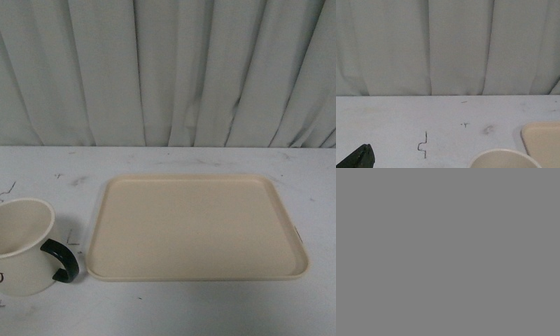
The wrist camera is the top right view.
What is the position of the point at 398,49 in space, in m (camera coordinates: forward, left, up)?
(0.533, 0.098, 0.069)

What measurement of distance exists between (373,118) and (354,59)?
5.10 inches

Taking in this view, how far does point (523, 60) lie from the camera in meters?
0.552

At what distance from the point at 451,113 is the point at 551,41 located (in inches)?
10.06

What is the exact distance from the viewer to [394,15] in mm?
493

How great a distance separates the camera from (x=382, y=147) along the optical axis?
1.545ft

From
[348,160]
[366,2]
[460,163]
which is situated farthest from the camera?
[366,2]

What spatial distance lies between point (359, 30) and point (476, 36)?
0.223 m

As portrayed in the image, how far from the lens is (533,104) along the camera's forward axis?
589 mm

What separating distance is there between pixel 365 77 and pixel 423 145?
0.208 meters

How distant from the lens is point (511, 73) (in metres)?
0.572

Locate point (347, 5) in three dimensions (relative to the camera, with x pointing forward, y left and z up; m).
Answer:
(0.491, 0.184, 0.144)

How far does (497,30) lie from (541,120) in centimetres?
20.5

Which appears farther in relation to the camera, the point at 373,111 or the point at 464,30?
the point at 373,111

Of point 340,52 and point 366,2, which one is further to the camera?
point 340,52

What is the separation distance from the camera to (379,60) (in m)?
0.548

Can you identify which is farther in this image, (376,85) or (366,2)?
(376,85)

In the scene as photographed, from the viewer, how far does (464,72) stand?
22.33 inches

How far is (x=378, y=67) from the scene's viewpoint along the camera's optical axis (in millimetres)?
558

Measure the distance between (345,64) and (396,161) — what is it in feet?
0.818

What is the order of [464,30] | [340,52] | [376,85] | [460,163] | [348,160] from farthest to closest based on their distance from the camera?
[376,85], [340,52], [464,30], [460,163], [348,160]

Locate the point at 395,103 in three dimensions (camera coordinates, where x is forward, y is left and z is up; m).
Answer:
(0.596, 0.117, -0.045)

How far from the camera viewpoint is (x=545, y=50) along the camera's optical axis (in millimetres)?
552
